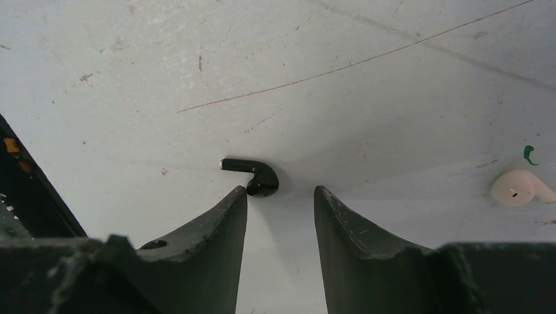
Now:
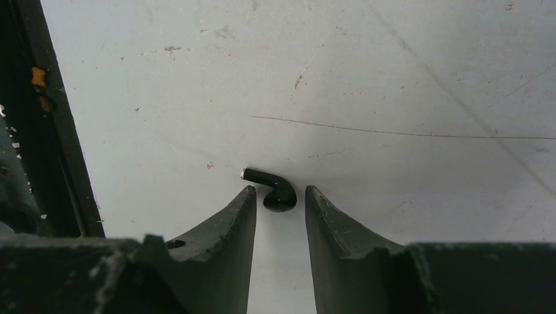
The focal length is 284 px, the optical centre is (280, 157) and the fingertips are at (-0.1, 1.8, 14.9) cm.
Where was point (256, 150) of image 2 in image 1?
[196, 143]
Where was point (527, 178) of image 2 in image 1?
[479, 71]
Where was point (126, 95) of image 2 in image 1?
[71, 133]
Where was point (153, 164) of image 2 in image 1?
[119, 187]
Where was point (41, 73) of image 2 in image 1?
[12, 141]
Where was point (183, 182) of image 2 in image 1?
[150, 195]
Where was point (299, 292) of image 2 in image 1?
[303, 274]
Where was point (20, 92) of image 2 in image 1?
[0, 162]
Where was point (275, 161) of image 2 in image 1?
[218, 147]
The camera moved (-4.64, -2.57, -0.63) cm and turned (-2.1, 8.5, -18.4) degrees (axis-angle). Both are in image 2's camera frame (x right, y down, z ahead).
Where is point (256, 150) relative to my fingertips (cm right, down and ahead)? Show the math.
Same point in image 1: (196, 143)
Lens distortion: small
Without the rotation = (196, 143) rotated by (2.1, -8.5, 18.4) degrees = (159, 97)
Disparity in x = 159 - 256 = -97 px
Pixels from centre = 159 - 280 = -121 px
Depth = (focal length * move right - pixels from centre * move ahead) / disparity = (284 * (-4.64) - (-121) * (-0.63)) / (-97) = (-1317.76 - 76.23) / (-97) = -1393.99 / (-97) = 14.4 cm
Right of the camera = (x - centre x) * depth / focal length = (256 - 280) * 14.4 / 284 = -1.2 cm
Down from the camera = (y - centre y) * depth / focal length = (150 - 157) * 14.4 / 284 = -0.4 cm
Offset = (right, down, depth) - fingertips = (-1.2, -0.4, 14.4) - (-0.1, 1.8, 14.9) = (-1.1, -2.2, -0.5) cm
Would closing now pinch that exact spot? maybe
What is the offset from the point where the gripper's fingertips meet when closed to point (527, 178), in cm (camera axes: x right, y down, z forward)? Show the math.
Same point in image 1: (479, 71)
Lens distortion: small
Without the rotation = (479, 71) rotated by (2.1, -8.5, 18.4) degrees = (440, 124)
Disparity in x = 440 - 527 = -87 px
Pixels from centre = 440 - 280 = 160 px
Depth = (focal length * move right - pixels from centre * move ahead) / disparity = (284 * (-4.64) - 160 * (-0.63)) / (-87) = (-1317.76 - (-100.8)) / (-87) = -1216.96 / (-87) = 14.0 cm
Right of the camera ~ 12.4 cm
Down from the camera ~ 1.1 cm
Offset = (right, down, depth) - fingertips = (12.4, 1.1, 14.0) - (-0.1, 1.8, 14.9) = (12.5, -0.7, -0.9) cm
Would closing now pinch that exact spot? no
